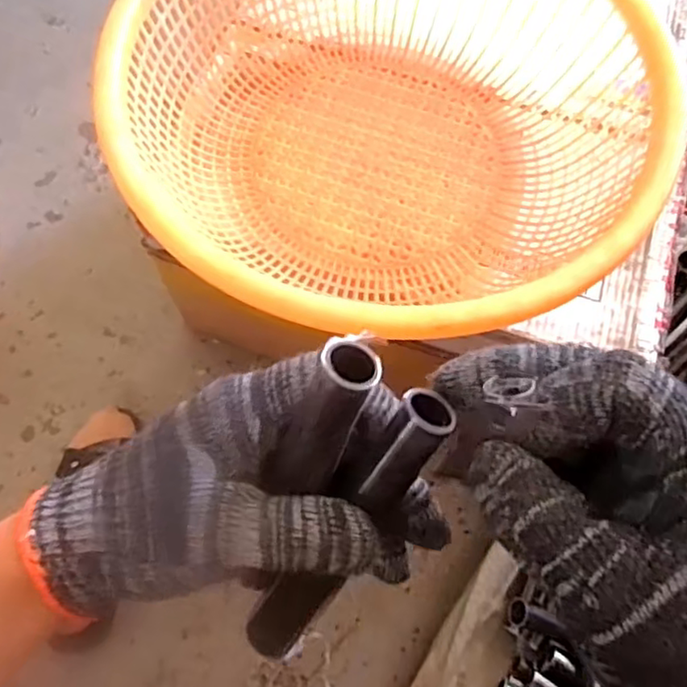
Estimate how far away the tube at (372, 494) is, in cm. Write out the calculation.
Edges: (440, 395), (256, 653)
True size: about 12.0 cm
Size in the image = sqrt((440 - 256)^2 + (653 - 395)^2) = 317 px
Focal length: about 640 px
Depth = focal length * true size / size in the image = 640 * 12.0 / 317 = 24.2 cm
